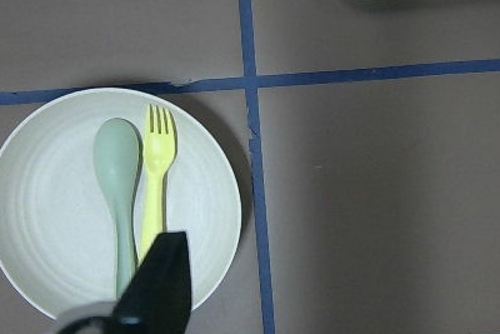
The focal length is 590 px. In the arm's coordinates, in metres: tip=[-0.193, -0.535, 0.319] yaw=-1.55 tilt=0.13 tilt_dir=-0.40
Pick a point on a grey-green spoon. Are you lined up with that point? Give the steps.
Grey-green spoon: at (118, 149)
Where the gripper would land: (324, 115)
Offset right in the image ~ -0.169 m
Offset up in the image ~ -0.025 m
Image right, in the arm's axes = (cos(yaw), sin(yaw)) = (cos(-1.55), sin(-1.55)) = (0.021, -1.000)
Image up, in the arm's axes = (-sin(yaw), cos(yaw)) = (1.000, 0.021)
Move = offset right * image right + offset up * image up = -0.169 * (0.021, -1.000) + (-0.025) * (1.000, 0.021) = (-0.029, 0.168) m
Target = tip + move = (-0.193, -0.535) + (-0.029, 0.168) = (-0.222, -0.367) m
Length of the move = sqrt((-0.029)**2 + 0.168**2) = 0.170 m
Lined up (within 0.02 m)? 0.170 >= 0.02, so no
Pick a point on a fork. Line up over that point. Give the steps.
Fork: at (159, 143)
Where the gripper would land: (324, 115)
Offset right in the image ~ -0.133 m
Offset up in the image ~ -0.019 m
Image right, in the arm's axes = (cos(yaw), sin(yaw)) = (cos(-1.55), sin(-1.55)) = (0.021, -1.000)
Image up, in the arm's axes = (-sin(yaw), cos(yaw)) = (1.000, 0.021)
Move = offset right * image right + offset up * image up = -0.133 * (0.021, -1.000) + (-0.019) * (1.000, 0.021) = (-0.022, 0.133) m
Target = tip + move = (-0.193, -0.535) + (-0.022, 0.133) = (-0.215, -0.402) m
Length of the move = sqrt((-0.022)**2 + 0.133**2) = 0.135 m
Already lined up (within 0.02 m)? 0.135 >= 0.02, so no
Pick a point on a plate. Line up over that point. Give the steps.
Plate: at (49, 219)
Where the gripper would land: (324, 115)
Offset right in the image ~ -0.229 m
Offset up in the image ~ -0.083 m
Image right, in the arm's axes = (cos(yaw), sin(yaw)) = (cos(-1.55), sin(-1.55)) = (0.021, -1.000)
Image up, in the arm's axes = (-sin(yaw), cos(yaw)) = (1.000, 0.021)
Move = offset right * image right + offset up * image up = -0.229 * (0.021, -1.000) + (-0.083) * (1.000, 0.021) = (-0.088, 0.227) m
Target = tip + move = (-0.193, -0.535) + (-0.088, 0.227) = (-0.281, -0.308) m
Length of the move = sqrt((-0.088)**2 + 0.227**2) = 0.243 m
Already lined up (within 0.02 m)? 0.243 >= 0.02, so no
